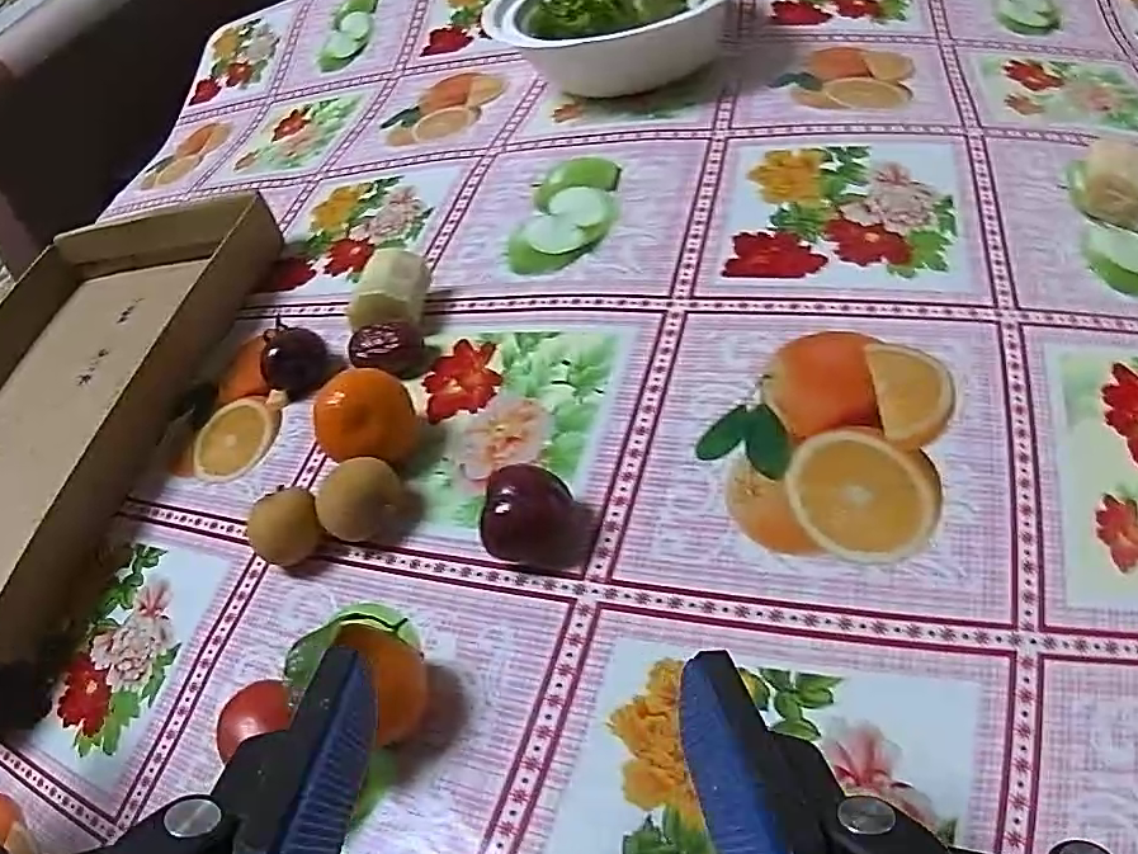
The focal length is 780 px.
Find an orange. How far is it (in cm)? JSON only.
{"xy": [363, 414], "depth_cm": 25.9}
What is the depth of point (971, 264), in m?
0.252
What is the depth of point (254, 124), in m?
0.547
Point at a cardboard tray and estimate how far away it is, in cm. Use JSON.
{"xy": [26, 448], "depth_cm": 36.5}
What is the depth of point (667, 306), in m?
0.288
